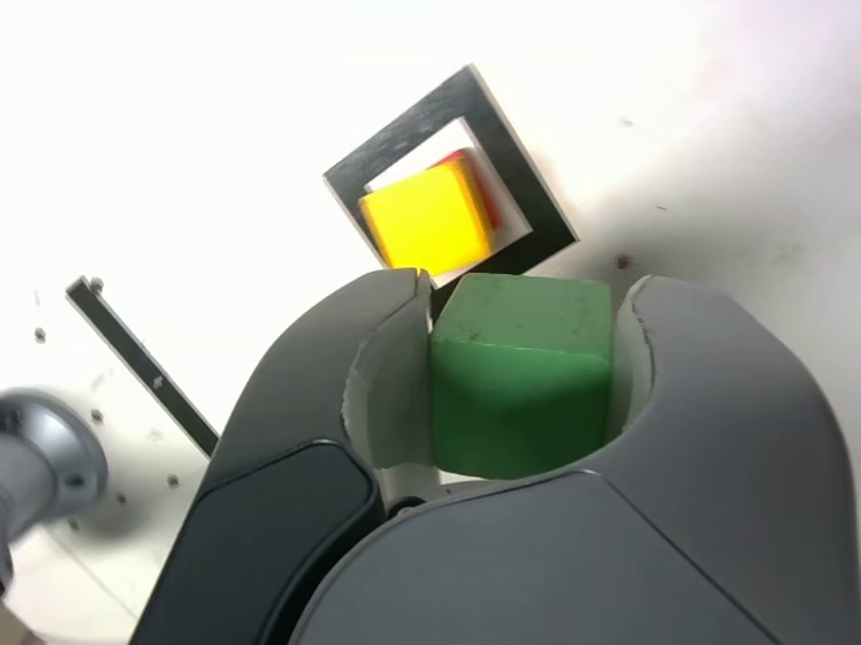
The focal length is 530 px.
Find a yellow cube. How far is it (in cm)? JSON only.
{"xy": [428, 225], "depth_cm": 20.8}
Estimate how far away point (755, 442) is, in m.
0.062
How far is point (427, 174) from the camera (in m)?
0.201
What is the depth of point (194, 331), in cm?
33.4
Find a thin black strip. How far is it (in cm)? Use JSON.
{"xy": [88, 303], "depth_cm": 33.9}
